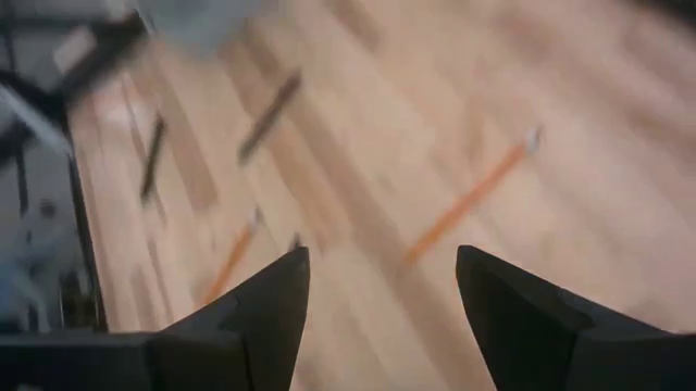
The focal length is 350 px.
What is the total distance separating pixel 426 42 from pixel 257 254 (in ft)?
1.056

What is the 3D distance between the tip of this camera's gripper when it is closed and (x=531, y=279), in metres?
0.042

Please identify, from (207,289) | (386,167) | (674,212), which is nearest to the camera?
(674,212)

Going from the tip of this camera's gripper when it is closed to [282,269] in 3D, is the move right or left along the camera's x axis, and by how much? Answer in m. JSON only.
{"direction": "left", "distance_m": 0.027}

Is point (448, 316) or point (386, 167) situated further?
point (386, 167)

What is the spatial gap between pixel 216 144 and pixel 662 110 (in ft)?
1.636

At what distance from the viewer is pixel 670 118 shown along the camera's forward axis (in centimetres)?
30.3

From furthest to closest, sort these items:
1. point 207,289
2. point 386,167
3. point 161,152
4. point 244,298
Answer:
1. point 161,152
2. point 207,289
3. point 386,167
4. point 244,298

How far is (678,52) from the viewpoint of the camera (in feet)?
1.034

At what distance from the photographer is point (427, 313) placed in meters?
0.332

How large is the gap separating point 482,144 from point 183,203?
393 mm

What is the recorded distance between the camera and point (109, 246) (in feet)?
1.711

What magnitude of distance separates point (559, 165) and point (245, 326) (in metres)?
0.344

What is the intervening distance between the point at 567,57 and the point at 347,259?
30.3 cm

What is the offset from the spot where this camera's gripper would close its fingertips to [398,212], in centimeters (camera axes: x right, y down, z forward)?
(4.1, -0.3, 26.1)

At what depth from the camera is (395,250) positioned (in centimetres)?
36.0

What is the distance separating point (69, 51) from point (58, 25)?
0.152m

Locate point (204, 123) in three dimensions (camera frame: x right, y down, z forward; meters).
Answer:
(-0.212, -0.110, 0.518)

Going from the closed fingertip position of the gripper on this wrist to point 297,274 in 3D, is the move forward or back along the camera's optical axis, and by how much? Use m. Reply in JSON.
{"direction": "back", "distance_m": 0.021}

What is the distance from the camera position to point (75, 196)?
589mm

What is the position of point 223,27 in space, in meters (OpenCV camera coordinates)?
(-0.195, -0.264, 0.544)

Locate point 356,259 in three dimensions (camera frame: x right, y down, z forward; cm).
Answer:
(0.7, 6.5, 37.3)

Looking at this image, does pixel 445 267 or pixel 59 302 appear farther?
pixel 59 302

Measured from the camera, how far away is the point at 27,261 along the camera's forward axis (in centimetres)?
188.8

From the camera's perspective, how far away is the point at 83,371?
0.119ft

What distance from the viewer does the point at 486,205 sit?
339 millimetres

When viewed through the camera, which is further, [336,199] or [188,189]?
[188,189]
